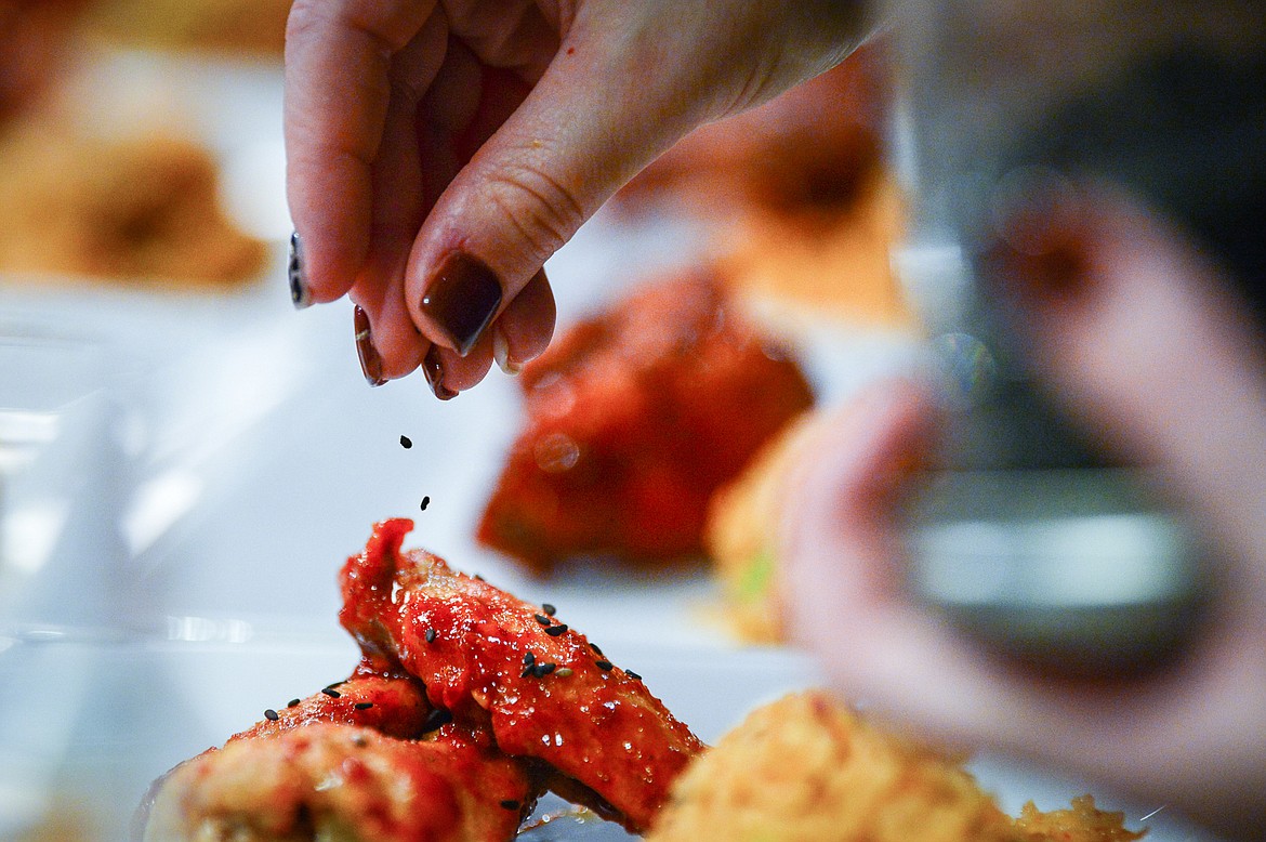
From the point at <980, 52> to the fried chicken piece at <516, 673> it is 144 mm.
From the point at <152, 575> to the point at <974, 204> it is 257 mm.
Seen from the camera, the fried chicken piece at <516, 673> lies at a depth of 243 mm.
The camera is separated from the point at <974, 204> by 141 mm.
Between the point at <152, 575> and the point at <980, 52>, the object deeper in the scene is the point at <152, 575>.
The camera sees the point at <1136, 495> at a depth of 137 mm.
